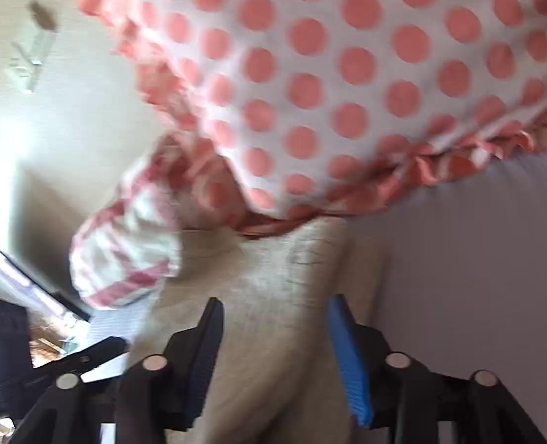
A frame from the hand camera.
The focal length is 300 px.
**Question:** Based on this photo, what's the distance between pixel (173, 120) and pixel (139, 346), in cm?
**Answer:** Roughly 24.0 centimeters.

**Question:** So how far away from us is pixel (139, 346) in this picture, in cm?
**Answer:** Roughly 25.3 centimeters.

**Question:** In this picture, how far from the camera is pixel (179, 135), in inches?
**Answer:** Roughly 13.2 inches.

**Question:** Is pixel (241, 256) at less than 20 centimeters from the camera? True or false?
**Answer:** False.

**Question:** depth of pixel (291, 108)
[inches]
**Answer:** Roughly 8.8 inches.

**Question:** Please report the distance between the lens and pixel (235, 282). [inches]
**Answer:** Roughly 10.5 inches.

